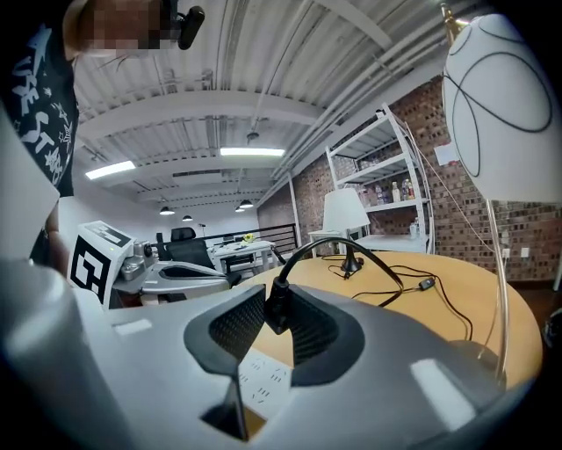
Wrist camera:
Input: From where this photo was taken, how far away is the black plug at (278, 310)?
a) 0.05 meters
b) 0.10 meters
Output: b) 0.10 meters
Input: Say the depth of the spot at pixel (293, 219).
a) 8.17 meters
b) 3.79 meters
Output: b) 3.79 meters
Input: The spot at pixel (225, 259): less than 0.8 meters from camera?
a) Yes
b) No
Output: b) No
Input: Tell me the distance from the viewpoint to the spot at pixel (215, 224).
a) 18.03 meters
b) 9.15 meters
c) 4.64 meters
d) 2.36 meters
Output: c) 4.64 meters
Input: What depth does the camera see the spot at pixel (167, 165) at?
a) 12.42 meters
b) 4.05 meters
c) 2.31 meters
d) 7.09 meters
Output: c) 2.31 meters
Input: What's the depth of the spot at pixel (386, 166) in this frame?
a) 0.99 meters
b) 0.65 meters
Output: a) 0.99 meters
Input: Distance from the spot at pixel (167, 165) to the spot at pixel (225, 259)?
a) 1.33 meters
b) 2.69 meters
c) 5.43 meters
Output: b) 2.69 meters
